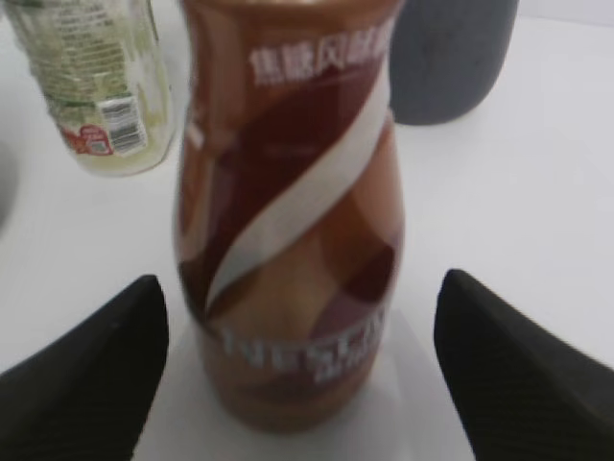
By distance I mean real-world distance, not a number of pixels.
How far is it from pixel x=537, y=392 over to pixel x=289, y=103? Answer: The distance is about 0.060 m.
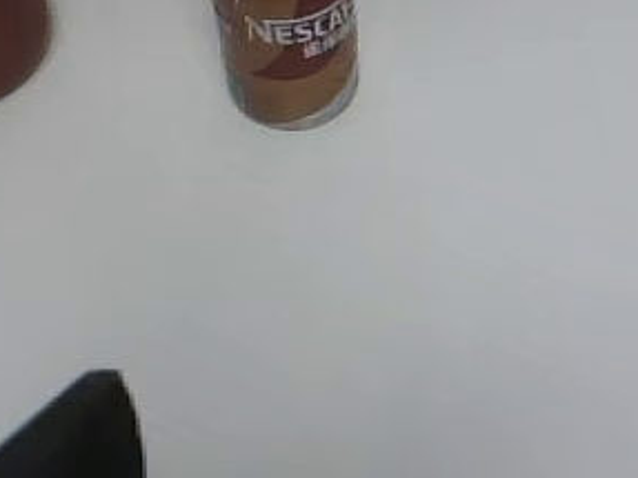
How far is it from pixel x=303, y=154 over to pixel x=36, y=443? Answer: The distance is about 0.356 m.
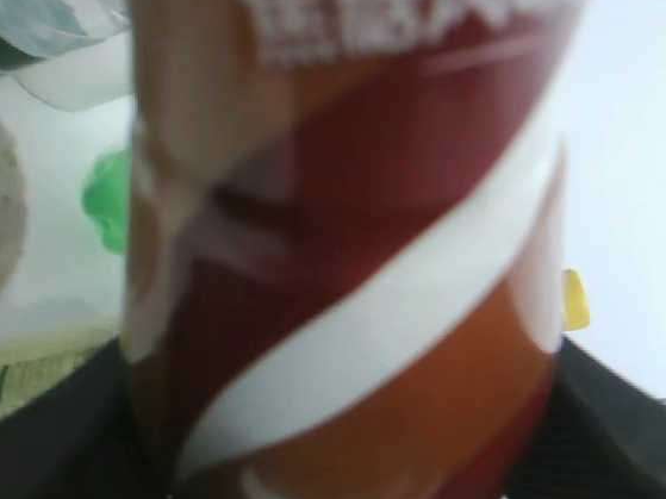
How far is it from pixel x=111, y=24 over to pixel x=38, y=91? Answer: The distance is about 0.123 m.
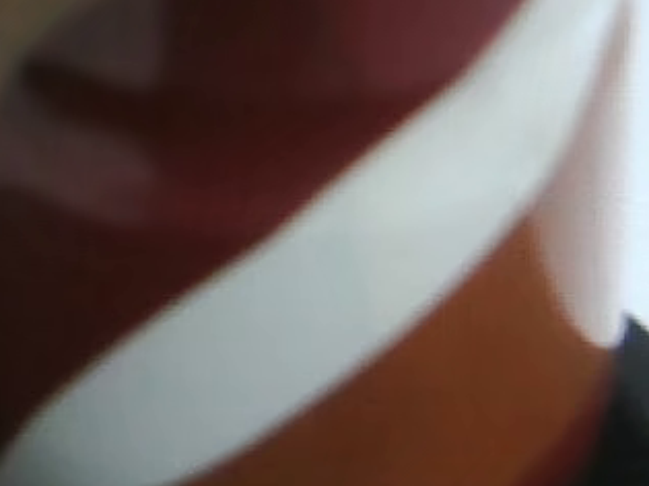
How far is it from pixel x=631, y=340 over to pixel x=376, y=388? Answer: The distance is about 0.057 m.
